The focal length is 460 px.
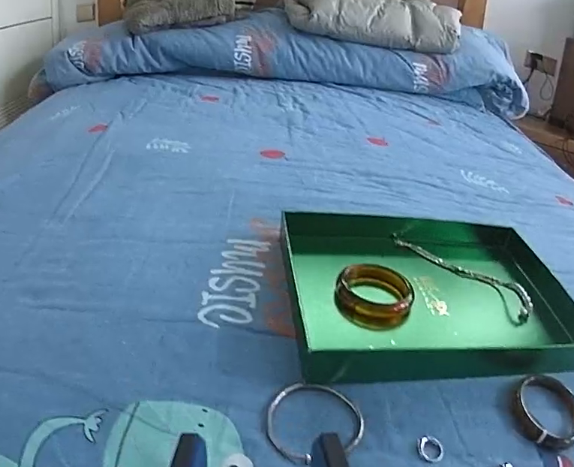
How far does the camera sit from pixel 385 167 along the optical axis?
769 mm

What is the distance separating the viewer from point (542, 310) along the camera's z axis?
17.75 inches

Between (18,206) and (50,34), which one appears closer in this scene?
(18,206)

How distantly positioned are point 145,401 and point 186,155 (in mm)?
505

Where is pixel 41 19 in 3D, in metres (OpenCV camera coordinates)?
(-0.985, -0.951, 1.594)

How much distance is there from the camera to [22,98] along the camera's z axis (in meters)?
1.537

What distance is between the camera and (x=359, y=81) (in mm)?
1367

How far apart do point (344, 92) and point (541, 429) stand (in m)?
1.154

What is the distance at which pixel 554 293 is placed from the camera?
1.475 feet

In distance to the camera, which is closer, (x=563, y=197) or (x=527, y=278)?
(x=527, y=278)

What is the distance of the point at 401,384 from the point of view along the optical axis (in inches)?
13.65

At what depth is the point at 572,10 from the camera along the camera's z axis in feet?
5.462

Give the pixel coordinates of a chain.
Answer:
(476, 277)

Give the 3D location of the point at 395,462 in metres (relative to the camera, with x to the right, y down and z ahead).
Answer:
(0.079, 0.156, 0.286)

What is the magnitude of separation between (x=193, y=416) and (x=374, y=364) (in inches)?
5.53

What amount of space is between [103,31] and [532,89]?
1.794 meters

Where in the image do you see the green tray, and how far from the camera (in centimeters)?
(446, 352), 33.8 centimeters

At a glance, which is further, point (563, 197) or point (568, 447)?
point (563, 197)

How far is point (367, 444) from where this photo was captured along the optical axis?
299 mm
